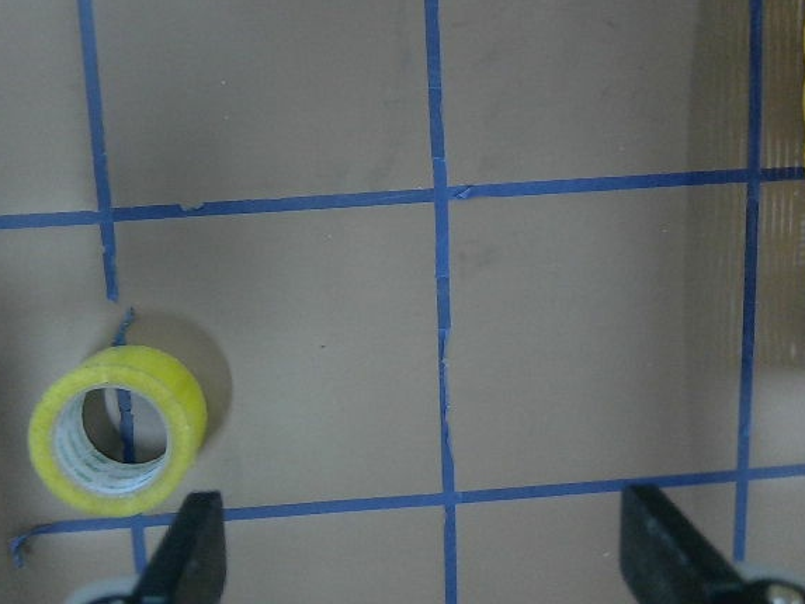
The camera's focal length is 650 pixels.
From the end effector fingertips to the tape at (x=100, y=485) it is 37.3 cm.
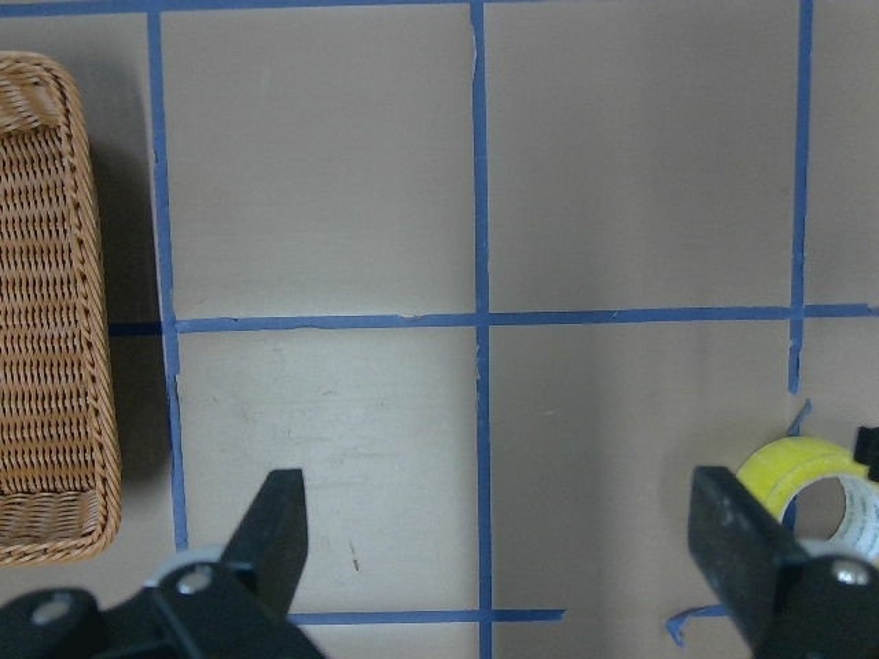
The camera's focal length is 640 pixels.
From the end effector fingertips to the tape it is 38.2 cm.
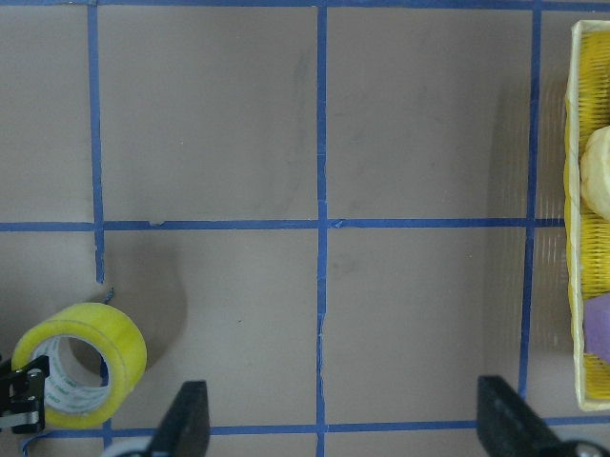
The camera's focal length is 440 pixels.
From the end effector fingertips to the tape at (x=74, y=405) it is 39.7 cm.
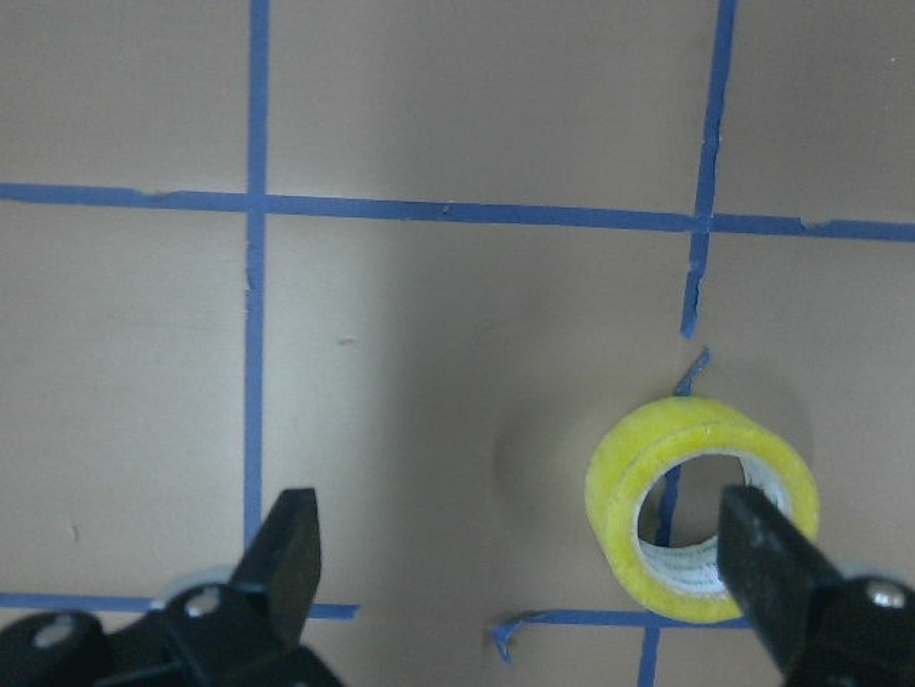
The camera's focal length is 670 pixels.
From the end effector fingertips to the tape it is 19.8 cm.
